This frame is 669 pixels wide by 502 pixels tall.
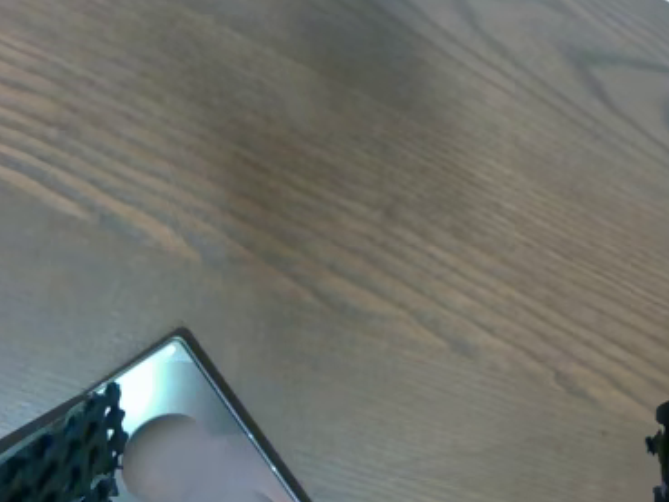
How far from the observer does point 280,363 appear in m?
0.349

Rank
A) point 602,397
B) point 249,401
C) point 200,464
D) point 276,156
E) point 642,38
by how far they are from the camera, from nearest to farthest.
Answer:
point 200,464 → point 249,401 → point 276,156 → point 602,397 → point 642,38

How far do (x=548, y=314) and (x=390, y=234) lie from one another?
12.6cm

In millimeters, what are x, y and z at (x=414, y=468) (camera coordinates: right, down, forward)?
(49, 131, 358)

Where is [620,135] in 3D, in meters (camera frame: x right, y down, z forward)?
(0.226, -0.092, 0.439)

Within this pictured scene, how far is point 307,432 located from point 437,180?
0.591 feet

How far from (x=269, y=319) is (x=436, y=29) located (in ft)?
0.773

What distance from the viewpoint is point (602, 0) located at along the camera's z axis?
1.501ft

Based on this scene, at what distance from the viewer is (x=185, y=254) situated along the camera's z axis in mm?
347

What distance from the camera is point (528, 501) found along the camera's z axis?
0.372 metres

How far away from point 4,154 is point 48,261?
0.205ft

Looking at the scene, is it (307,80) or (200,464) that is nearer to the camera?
(200,464)

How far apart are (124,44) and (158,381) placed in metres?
0.196

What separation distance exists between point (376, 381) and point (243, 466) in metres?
0.089

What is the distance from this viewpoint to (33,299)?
0.325 meters

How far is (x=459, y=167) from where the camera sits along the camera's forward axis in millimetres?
399

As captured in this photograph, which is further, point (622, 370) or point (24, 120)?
point (622, 370)

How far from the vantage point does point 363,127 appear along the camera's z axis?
1.267 feet

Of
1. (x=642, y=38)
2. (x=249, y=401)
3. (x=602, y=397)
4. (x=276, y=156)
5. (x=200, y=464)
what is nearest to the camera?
(x=200, y=464)

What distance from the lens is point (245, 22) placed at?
1.241 feet

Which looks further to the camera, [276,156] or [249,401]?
[276,156]

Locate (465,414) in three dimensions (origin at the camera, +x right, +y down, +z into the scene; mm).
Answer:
(83, 103, 371)

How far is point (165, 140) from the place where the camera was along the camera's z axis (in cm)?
35.5
